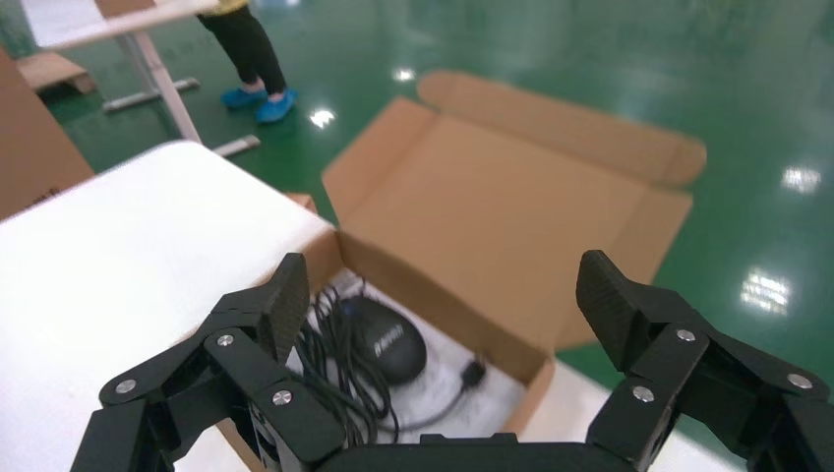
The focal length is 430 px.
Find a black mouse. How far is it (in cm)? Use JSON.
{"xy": [394, 344], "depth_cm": 32.2}
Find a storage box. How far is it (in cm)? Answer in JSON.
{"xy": [494, 179], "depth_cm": 37.6}
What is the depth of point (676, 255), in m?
1.274
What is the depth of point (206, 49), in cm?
259.0
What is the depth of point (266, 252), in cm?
44.4
